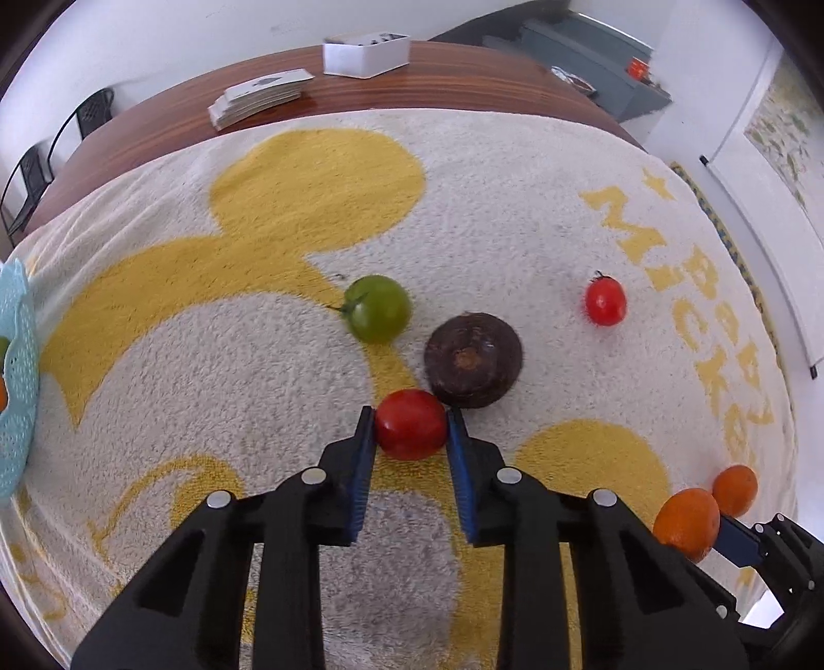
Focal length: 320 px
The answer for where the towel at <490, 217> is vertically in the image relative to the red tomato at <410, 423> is up.
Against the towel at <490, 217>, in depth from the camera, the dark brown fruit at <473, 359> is closer.
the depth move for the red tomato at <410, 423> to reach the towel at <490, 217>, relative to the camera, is farther
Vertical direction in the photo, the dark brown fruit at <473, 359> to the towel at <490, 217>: up.
